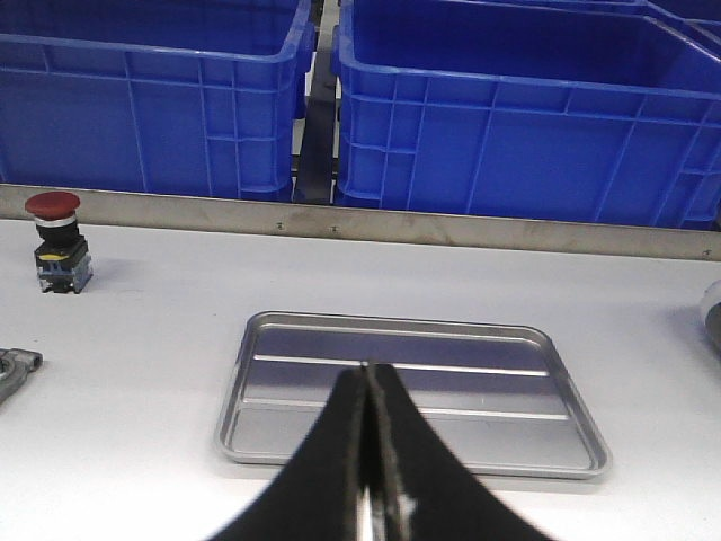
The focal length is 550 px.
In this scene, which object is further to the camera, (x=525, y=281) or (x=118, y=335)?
(x=525, y=281)

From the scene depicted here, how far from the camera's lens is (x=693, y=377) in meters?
0.43

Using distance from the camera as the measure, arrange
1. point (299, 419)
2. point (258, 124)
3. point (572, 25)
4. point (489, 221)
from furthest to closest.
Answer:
point (572, 25) > point (489, 221) > point (258, 124) > point (299, 419)

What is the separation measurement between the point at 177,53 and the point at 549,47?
21.19 inches

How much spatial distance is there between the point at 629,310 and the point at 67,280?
1.588ft

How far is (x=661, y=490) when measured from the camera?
1.075 ft

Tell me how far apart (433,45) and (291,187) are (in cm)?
34.5

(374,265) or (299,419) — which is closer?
(299,419)

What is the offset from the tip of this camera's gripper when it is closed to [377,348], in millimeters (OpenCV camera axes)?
(13, 38, 307)

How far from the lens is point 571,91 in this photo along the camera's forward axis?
50.9 centimetres

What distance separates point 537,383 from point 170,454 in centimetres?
25.1

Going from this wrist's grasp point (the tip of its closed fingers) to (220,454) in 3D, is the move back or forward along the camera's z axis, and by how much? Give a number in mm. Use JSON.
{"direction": "forward", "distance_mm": 209}

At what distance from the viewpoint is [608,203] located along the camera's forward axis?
22.98 inches

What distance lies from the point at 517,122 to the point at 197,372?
1.193 feet

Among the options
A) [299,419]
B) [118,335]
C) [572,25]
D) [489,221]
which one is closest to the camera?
[299,419]

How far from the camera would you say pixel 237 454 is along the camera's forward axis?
0.32 metres

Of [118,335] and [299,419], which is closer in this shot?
[299,419]

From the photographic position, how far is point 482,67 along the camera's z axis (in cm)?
80.5

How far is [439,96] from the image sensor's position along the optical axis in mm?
511

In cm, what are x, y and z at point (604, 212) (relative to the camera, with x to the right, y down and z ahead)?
(26.1, -4.8, 59.0)

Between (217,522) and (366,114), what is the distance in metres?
0.37

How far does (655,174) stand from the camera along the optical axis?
22.15 inches

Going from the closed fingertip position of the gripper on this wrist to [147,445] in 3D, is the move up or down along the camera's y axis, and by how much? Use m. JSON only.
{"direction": "down", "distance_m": 0.079}

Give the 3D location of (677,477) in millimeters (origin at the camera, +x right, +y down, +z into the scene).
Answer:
(193, 132, 337)

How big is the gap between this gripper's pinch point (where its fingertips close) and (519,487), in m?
0.24

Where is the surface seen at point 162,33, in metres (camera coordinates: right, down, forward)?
(-0.267, -0.309, 0.770)

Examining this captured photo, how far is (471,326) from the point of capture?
44.6cm
